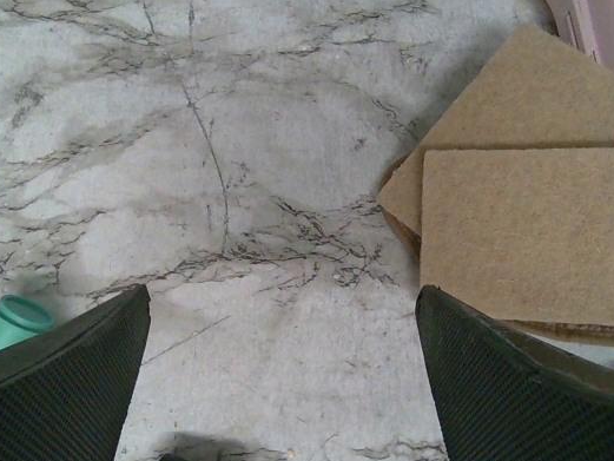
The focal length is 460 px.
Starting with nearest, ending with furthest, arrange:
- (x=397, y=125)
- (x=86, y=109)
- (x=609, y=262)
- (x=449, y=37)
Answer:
(x=609, y=262)
(x=86, y=109)
(x=397, y=125)
(x=449, y=37)

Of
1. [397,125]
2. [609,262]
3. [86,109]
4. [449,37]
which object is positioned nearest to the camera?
[609,262]

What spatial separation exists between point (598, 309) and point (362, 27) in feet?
0.80

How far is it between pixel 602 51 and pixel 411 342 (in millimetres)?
231

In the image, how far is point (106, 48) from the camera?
12.34 inches

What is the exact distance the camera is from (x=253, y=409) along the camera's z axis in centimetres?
26.6

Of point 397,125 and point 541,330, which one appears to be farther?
point 397,125

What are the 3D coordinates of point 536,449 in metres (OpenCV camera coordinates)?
(0.038, 0.037, 0.077)

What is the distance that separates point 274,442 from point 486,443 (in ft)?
0.63

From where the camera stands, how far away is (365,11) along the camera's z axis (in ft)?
1.15

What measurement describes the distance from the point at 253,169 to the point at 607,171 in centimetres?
20.9

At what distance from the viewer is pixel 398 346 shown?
288mm

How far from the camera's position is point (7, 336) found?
22.6cm

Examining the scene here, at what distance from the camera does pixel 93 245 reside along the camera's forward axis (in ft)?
0.91

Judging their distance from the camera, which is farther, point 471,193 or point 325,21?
point 325,21

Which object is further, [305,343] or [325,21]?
[325,21]

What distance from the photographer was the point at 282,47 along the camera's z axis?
1.092 ft

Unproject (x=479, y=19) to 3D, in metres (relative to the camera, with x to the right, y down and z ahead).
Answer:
(0.132, -0.162, 0.363)

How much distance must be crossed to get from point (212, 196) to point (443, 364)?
8.17 inches

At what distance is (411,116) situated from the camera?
13.09 inches

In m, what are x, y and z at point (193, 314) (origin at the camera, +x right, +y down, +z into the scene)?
(-0.068, 0.050, 0.275)

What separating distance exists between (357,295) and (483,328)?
7.46 inches

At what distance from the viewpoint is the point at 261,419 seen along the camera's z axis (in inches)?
10.43
